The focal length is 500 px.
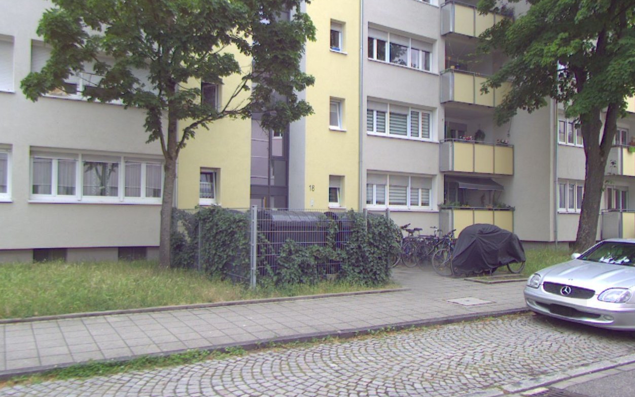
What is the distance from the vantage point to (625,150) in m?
23.2

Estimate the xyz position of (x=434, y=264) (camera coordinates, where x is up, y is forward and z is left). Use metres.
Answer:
(-1.73, 13.70, -3.16)

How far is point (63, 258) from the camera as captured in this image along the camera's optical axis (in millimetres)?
11084

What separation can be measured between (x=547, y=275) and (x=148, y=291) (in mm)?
6055

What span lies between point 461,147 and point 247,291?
602 inches

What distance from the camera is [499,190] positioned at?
23.1m

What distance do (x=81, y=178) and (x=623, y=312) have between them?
43.5 ft

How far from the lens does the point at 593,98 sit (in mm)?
14741

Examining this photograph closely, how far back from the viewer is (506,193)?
74.6 feet

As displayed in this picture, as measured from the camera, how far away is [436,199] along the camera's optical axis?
21.3 m

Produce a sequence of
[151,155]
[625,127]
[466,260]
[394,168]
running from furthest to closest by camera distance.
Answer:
[625,127], [394,168], [151,155], [466,260]

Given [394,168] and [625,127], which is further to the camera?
[625,127]

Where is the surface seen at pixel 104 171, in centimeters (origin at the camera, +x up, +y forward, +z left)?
(76, 1439, 631)

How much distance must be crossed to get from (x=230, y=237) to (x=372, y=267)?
2909 mm

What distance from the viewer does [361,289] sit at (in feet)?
30.3

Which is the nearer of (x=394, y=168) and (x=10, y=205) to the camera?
(x=10, y=205)

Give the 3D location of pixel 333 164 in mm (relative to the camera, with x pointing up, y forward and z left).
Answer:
(1179, 18369, -566)

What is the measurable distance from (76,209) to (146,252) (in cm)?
233

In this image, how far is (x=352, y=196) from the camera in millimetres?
18848

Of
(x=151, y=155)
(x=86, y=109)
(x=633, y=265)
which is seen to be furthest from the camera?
(x=151, y=155)

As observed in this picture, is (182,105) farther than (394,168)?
No

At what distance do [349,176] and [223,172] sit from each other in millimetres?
5080

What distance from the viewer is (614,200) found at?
25535 millimetres
